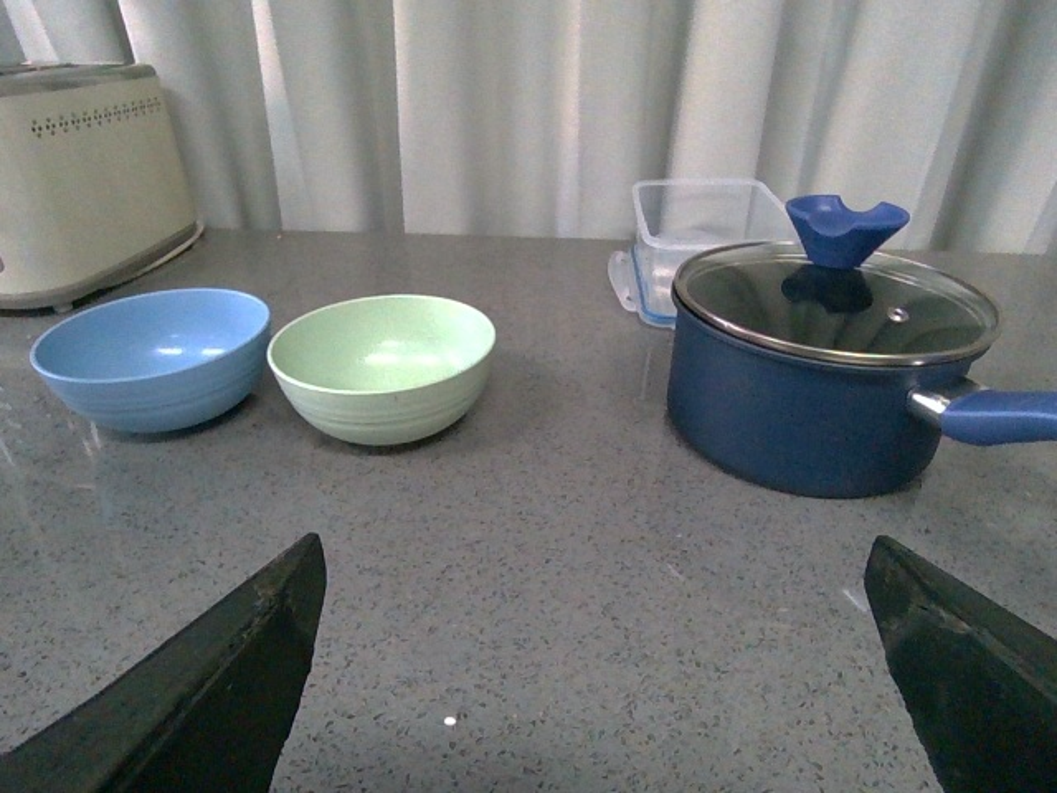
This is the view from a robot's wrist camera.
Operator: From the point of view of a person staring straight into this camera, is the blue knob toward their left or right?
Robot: Left.
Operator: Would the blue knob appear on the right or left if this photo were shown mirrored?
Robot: Left.
